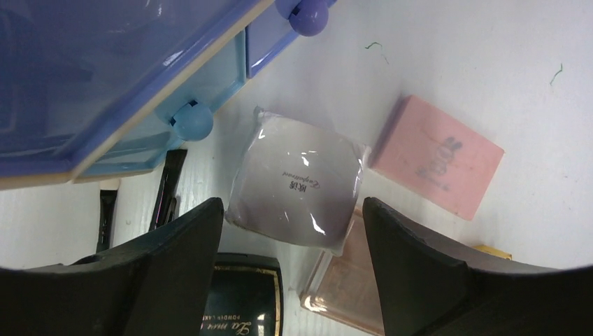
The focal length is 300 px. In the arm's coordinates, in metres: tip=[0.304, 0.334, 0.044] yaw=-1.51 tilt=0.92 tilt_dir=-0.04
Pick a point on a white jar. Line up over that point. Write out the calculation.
White jar: at (297, 182)
Going straight down, the gripper lands at: (291, 202)
Gap right in the picture ≈ 0.001 m
Gap up in the picture ≈ 0.011 m
Picture right, in the arm's axes = (cos(yaw), sin(yaw)) = (cos(-1.51), sin(-1.51)) = (0.061, -0.998)
Picture up, in the arm's axes = (-sin(yaw), cos(yaw)) = (0.998, 0.061)
Move = gap right * picture right + gap up * picture up = 0.001 * (0.061, -0.998) + 0.011 * (0.998, 0.061) = (0.011, 0.000) m
Target = tip + move = (0.304, 0.334) + (0.011, 0.000) = (0.315, 0.334) m
Length of the move = sqrt(0.011^2 + 0.000^2) = 0.011 m
Lined up already (within 0.02 m)? 0.011 < 0.02, so yes
